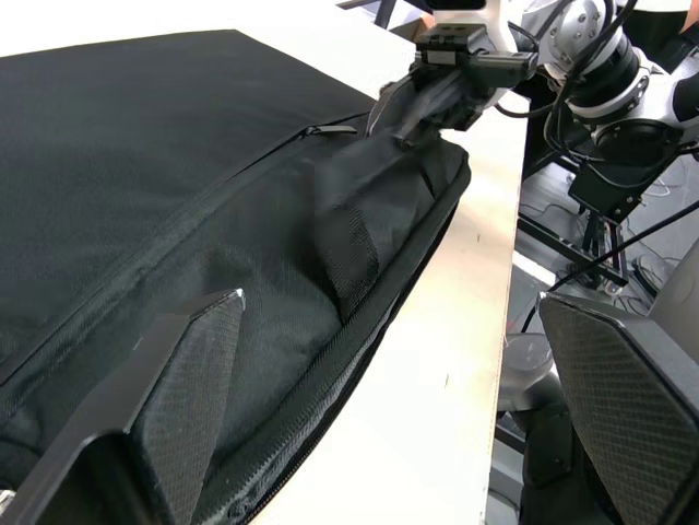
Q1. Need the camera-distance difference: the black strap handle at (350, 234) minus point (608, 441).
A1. 7.2 inches

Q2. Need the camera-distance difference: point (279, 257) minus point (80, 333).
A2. 2.3 inches

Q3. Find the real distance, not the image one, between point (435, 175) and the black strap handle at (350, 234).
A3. 4.7 inches

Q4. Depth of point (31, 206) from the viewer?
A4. 8.7 inches

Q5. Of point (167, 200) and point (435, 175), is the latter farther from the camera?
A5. Yes

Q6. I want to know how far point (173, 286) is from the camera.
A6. 8.0 inches

